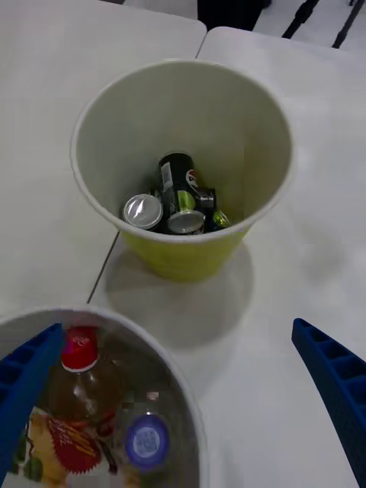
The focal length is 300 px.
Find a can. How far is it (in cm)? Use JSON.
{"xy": [181, 194], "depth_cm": 36.6}
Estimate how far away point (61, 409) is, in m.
0.252
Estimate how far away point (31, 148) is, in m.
0.553
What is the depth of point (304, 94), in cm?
59.4
